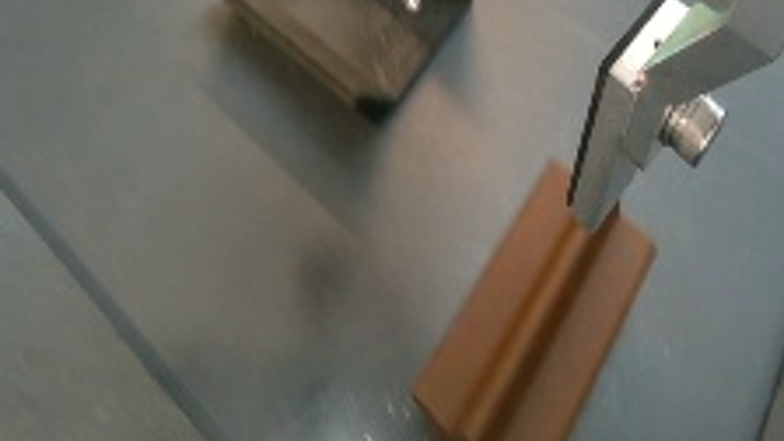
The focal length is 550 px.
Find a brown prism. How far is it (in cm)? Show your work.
Location: (505, 390)
Edge pixels: (466, 302), (597, 368)
Size in the image = sqrt((597 - 466)**2 + (368 - 302)**2) = 147 px
Real size ~ 5.3 cm
Depth = focal length * real size / size in the image = 550 * 5.3 / 147 = 19.8 cm
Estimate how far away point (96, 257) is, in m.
0.258
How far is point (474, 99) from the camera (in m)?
0.300
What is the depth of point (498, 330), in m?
0.212
